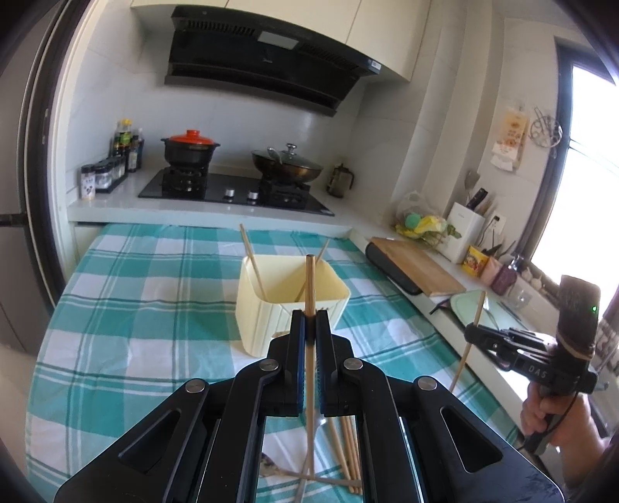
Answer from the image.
Checking: how far is the surface at 322,92 from the surface at 313,104? [cm] Answer: 8.6
What's the distance from my viewpoint to the surface at 438,229? [cm] Answer: 88.4
Of the surface at 276,116 and the surface at 383,317, which has the smaller depth? Answer: surface at 383,317
how far is it the surface at 276,116 to the surface at 383,317
[cm] Answer: 108.9
Give me the depth of the surface at 421,147. [cm] Answer: 92.9
